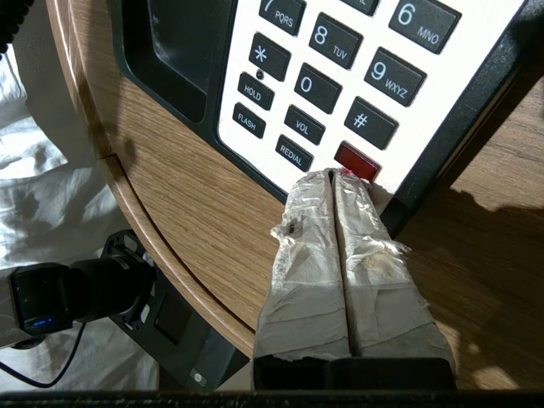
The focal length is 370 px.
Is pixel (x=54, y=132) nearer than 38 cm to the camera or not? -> No
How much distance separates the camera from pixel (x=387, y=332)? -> About 7.0 cm
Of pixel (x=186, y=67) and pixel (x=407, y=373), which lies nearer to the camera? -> Pixel (x=407, y=373)
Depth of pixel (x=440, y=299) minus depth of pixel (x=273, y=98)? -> About 2.4 cm
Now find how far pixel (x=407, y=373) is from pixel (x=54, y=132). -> About 58.7 cm
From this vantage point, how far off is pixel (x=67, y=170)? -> About 62.0 cm
